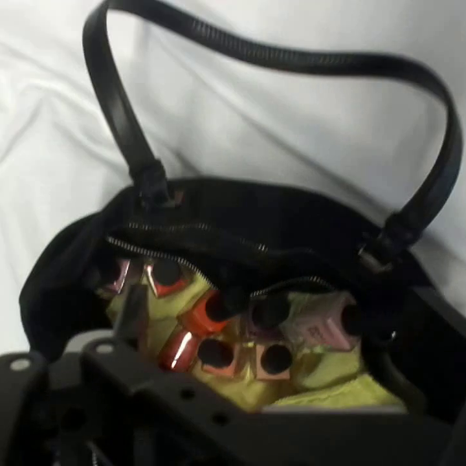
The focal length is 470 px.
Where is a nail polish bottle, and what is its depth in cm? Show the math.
Pixel: (312, 327)
Endpoints: (315, 296), (321, 345)
Size in the image = √((321 - 315)² + (345 - 296)²) = 49 px
Actual size ≈ 3.1 cm
Distance = focal length × actual size / size in the image = 470 × 3.1 / 49 = 29.7 cm
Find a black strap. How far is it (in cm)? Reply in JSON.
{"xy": [327, 63], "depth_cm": 30.1}
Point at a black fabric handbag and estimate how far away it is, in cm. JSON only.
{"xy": [266, 237], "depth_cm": 28.4}
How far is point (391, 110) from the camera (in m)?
0.303
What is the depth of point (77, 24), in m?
0.340
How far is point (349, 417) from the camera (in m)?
0.094
